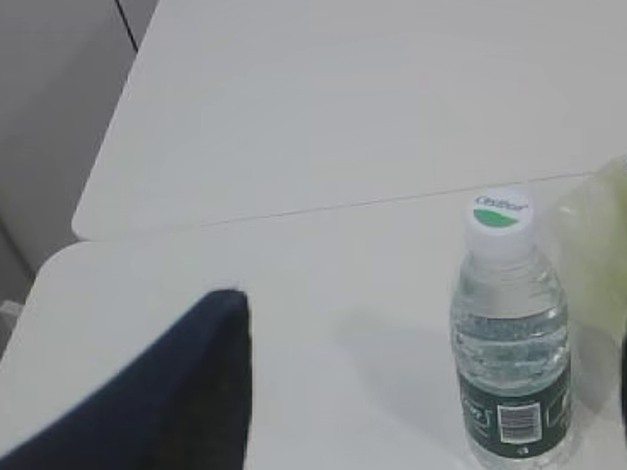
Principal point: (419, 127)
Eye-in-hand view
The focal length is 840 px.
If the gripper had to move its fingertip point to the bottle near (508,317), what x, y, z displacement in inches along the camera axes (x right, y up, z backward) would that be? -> (1.5, -2.2, -10.3)
